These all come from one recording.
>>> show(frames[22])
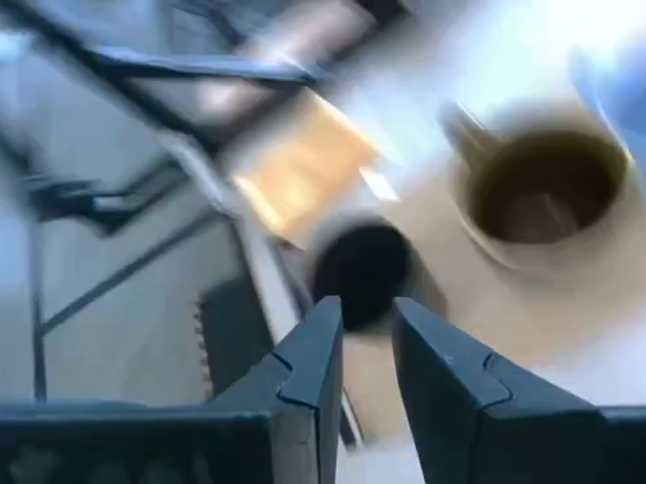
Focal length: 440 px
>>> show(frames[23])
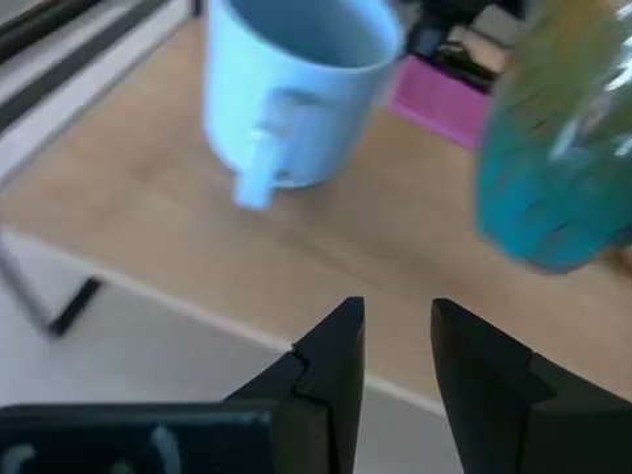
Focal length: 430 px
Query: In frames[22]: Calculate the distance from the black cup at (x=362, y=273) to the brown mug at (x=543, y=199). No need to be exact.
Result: The distance is about 0.16 metres.
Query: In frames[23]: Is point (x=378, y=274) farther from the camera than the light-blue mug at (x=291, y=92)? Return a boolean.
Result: true
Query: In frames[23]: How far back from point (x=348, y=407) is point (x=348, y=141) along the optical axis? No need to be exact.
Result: Point (x=348, y=141) is farther by 0.15 metres.
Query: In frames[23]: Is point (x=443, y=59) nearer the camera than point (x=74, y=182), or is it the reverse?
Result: Point (x=74, y=182).
